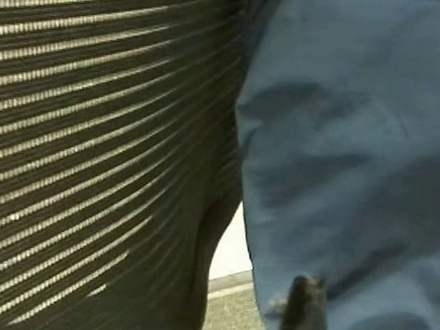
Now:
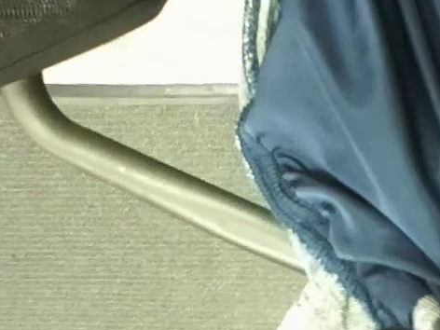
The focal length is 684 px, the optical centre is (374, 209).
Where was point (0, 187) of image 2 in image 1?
out of view
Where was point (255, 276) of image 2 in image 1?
out of view
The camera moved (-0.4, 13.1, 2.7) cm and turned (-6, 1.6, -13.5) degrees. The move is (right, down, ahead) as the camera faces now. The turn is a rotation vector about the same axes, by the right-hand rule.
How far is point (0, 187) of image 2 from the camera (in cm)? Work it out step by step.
Match in image 1: out of view, so can't triangulate
Depth ≈ 121.5 cm
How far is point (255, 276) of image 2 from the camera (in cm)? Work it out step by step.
Match in image 1: out of view, so can't triangulate
Depth ≈ 126.6 cm
